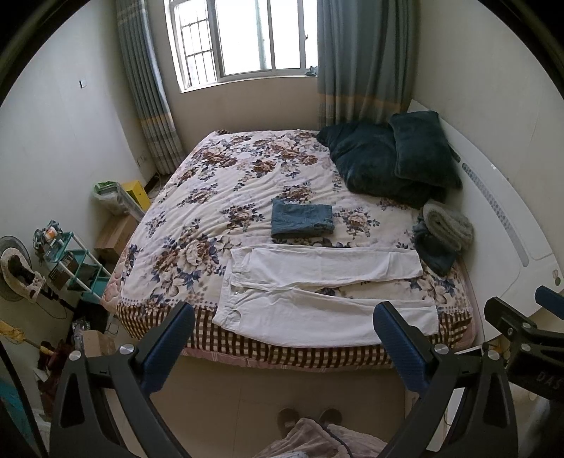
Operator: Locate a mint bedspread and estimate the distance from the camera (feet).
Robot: No mint bedspread visible
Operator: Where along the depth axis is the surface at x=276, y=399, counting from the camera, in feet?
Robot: Approximately 3.0 feet
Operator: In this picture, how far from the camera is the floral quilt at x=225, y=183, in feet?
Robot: Approximately 4.2 feet
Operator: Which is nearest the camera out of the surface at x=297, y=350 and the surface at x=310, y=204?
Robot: The surface at x=297, y=350
